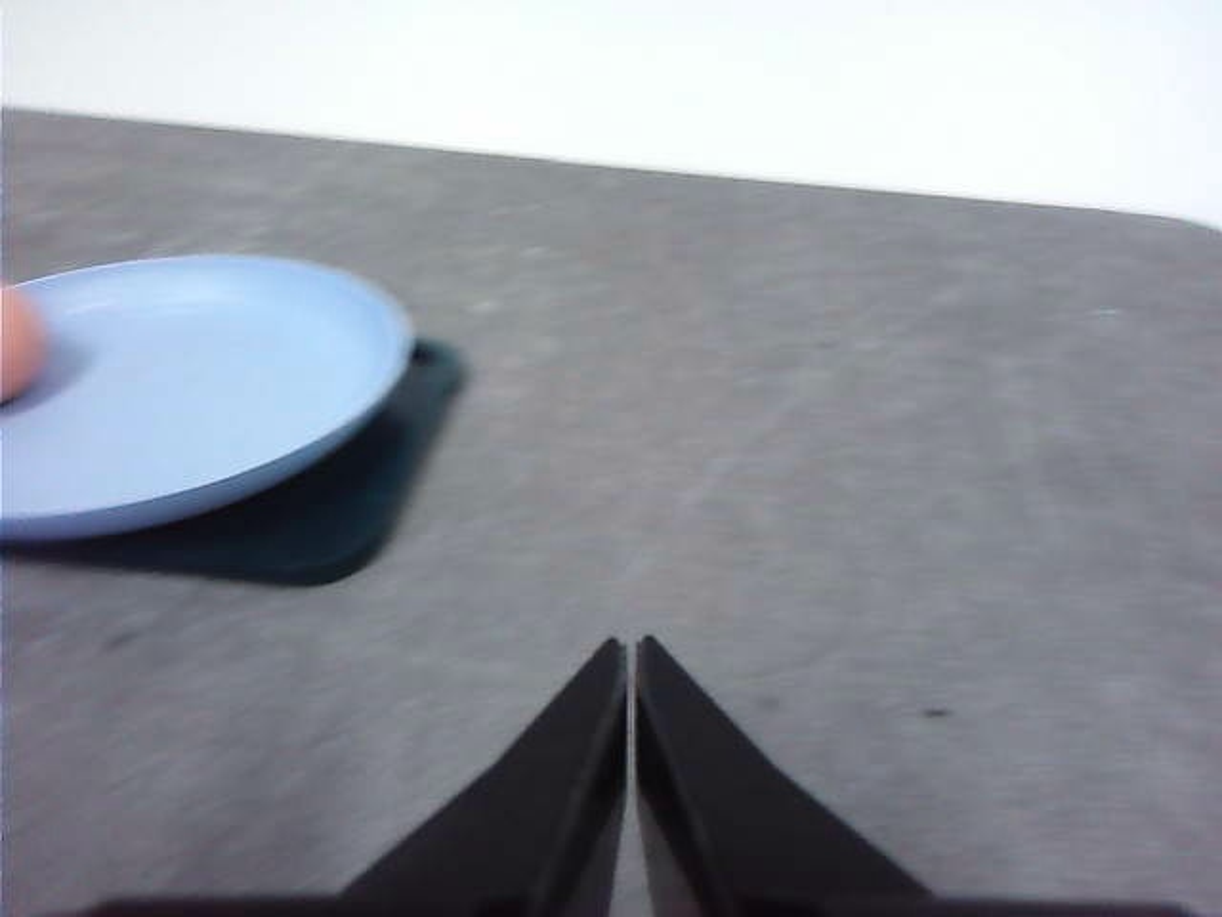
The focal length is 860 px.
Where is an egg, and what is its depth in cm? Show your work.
Pixel: (23, 342)
Edge pixels: (22, 295), (22, 390)
Span in the image = 390 - 295 = 95 px
True span ~ 3.9 cm
Depth = focal length * true span / span in the image = 860 * 3.9 / 95 = 35.3 cm
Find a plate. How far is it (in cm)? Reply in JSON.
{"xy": [201, 377], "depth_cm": 36.8}
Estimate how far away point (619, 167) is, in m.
0.71
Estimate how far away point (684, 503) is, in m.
0.34
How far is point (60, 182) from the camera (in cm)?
56.8
